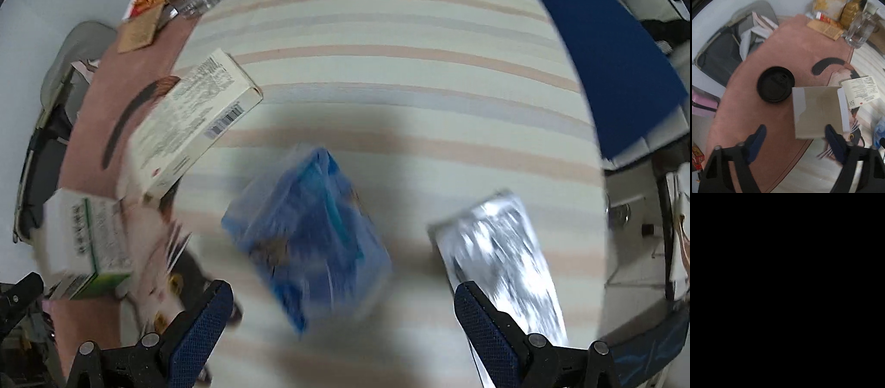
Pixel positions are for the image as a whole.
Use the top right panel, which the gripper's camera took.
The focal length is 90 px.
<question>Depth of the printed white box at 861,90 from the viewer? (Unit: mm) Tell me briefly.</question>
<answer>Depth: 193 millimeters.</answer>
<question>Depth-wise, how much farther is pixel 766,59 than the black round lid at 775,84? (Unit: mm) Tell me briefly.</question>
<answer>Something like 40 millimeters.</answer>
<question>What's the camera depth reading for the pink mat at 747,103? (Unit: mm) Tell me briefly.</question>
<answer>Around 215 millimeters.</answer>
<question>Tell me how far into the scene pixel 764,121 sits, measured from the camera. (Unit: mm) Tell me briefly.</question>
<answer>I'd say 199 millimeters.</answer>
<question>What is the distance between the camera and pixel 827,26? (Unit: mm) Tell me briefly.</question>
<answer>Depth: 273 millimeters.</answer>
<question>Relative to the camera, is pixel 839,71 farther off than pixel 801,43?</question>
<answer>nope</answer>
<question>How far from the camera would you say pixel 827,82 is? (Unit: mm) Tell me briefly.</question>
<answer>Roughly 214 millimeters from the viewpoint.</answer>
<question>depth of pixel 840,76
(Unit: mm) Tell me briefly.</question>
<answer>The camera is 215 millimeters from pixel 840,76.</answer>
